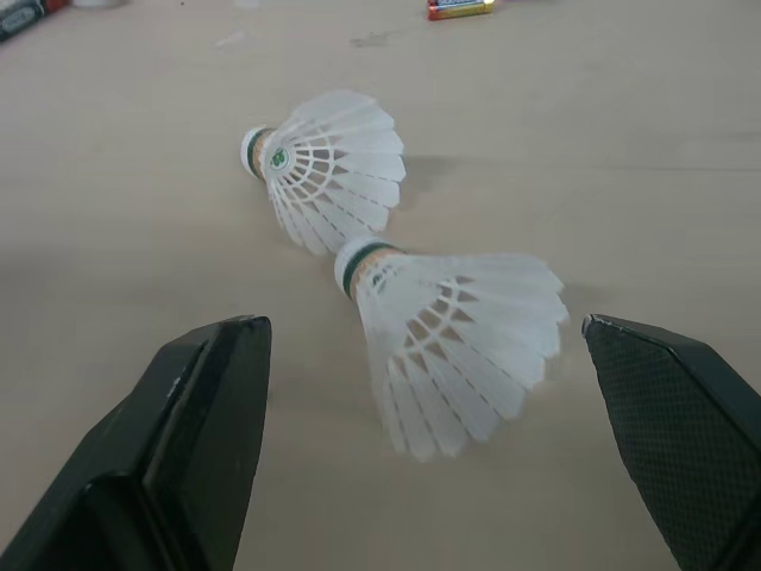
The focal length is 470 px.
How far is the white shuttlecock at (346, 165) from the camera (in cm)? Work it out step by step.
True span ≈ 6.5 cm
Edges: (273, 202), (398, 139)
Span in the image = √((398 - 273)² + (202 - 139)²) = 140 px
Distance = focal length × true span / span in the image = 470 × 6.5 / 140 = 21.8 cm
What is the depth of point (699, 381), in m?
0.067
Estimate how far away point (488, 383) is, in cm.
14.4
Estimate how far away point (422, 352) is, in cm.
14.8
